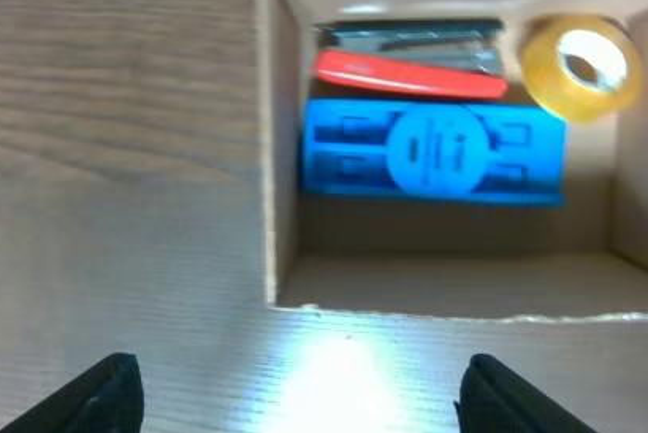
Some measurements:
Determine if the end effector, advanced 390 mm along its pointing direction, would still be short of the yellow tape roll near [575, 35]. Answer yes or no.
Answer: no
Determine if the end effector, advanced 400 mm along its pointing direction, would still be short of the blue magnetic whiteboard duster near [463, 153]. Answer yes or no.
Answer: no
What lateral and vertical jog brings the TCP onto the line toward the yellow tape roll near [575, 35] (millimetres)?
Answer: 141 right and 33 up
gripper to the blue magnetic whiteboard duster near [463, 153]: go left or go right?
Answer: right
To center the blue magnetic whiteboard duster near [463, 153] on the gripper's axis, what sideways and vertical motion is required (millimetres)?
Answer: 89 right and 25 down
